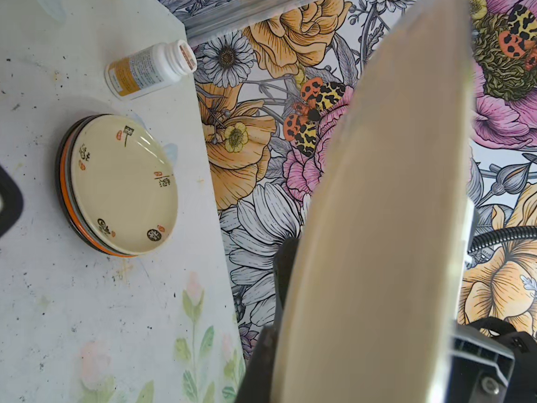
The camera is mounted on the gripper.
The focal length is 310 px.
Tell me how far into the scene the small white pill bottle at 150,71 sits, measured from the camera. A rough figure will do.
I'd estimate 39cm.
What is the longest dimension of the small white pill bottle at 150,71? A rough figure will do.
That's around 12cm.
